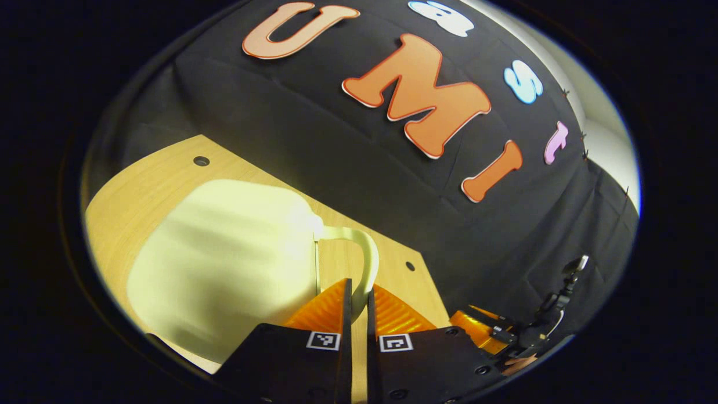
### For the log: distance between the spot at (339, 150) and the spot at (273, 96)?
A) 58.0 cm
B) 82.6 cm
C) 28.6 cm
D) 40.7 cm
C

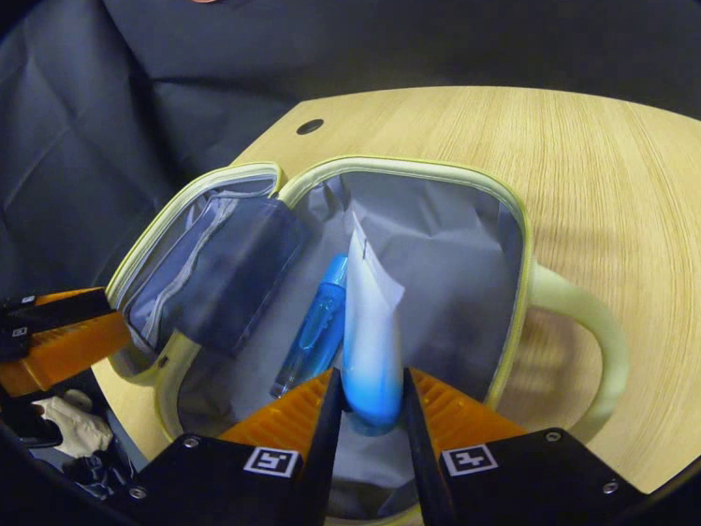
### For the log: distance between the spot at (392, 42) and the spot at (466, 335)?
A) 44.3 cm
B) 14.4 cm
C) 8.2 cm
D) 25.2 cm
A

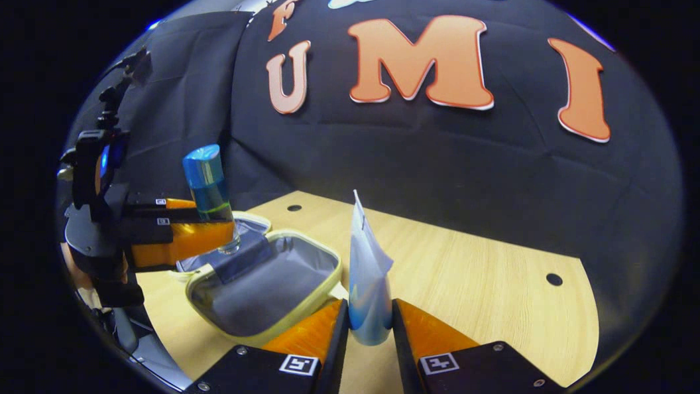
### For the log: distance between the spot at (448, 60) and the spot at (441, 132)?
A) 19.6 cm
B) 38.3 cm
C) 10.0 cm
A

